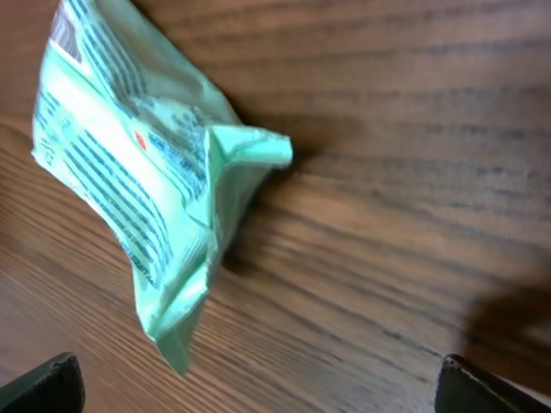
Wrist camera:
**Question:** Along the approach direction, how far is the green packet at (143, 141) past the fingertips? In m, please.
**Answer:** About 0.036 m.

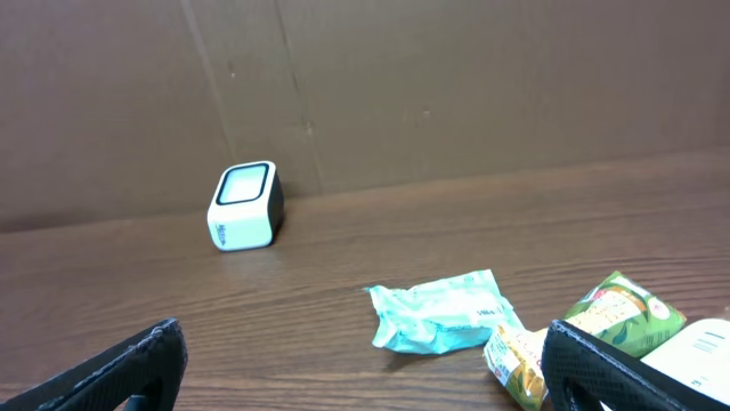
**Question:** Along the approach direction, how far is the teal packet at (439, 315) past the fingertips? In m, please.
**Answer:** About 0.177 m.

